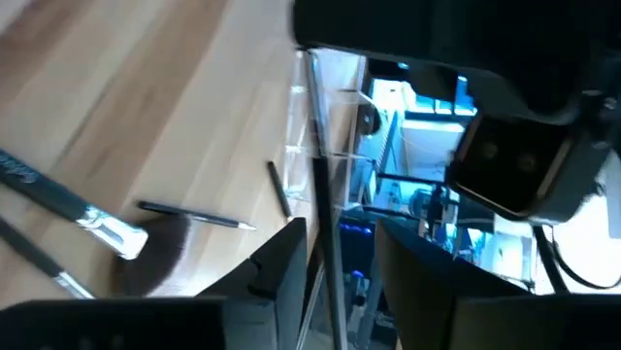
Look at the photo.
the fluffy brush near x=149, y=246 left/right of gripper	Left
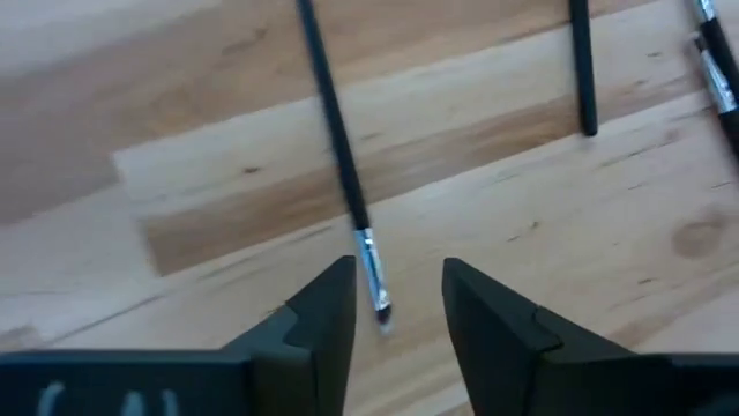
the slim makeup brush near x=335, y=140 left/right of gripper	Left
